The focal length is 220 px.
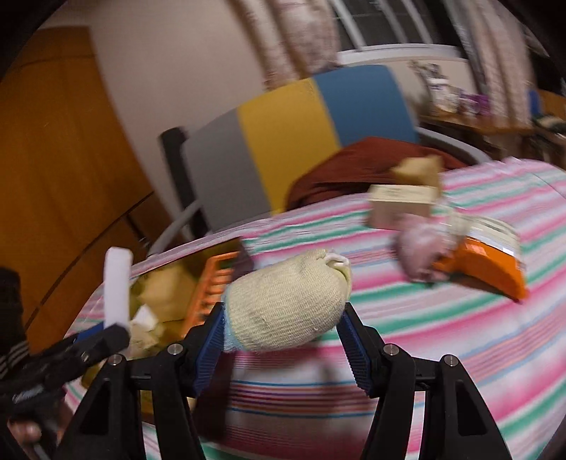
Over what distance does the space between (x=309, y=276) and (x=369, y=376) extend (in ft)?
0.164

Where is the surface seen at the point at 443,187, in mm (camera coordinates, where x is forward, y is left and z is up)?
(310, -299, 112)

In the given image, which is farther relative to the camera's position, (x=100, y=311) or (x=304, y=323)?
(x=100, y=311)

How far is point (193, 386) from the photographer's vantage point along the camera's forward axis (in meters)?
0.060

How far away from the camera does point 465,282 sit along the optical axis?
16.6cm

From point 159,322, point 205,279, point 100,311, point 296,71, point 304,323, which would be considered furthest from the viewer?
point 296,71

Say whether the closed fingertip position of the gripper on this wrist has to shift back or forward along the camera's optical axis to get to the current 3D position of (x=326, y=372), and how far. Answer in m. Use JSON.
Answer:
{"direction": "forward", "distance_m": 0.033}

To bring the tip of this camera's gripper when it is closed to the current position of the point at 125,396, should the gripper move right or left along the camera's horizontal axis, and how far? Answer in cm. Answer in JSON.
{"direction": "left", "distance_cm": 5.4}

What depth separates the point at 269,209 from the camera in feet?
3.244

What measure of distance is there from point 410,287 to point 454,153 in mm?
629

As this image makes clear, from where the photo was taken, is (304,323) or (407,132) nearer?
(304,323)

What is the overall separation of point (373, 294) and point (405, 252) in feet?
0.188

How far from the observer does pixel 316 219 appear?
1.258 ft

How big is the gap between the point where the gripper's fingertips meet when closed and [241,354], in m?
0.120

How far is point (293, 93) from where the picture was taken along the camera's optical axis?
2.506ft

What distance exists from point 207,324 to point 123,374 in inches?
1.82

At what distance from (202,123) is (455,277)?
53.31 inches

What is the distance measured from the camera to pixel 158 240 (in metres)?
0.785

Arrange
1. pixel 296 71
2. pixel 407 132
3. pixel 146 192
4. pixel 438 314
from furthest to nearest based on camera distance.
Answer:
pixel 146 192 > pixel 296 71 > pixel 407 132 > pixel 438 314

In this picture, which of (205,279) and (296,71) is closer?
(205,279)

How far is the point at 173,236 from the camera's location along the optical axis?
0.839m

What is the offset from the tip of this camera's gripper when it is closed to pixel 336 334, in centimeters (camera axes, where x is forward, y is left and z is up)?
(6.1, -5.0, -4.6)

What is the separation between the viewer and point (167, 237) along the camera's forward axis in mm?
804

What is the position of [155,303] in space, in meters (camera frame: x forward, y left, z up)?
(0.272, 0.185, -0.081)

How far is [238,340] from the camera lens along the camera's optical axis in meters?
0.097

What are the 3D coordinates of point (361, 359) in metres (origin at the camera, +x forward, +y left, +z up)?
(0.073, -0.031, -0.044)

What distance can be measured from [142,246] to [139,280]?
0.965 meters
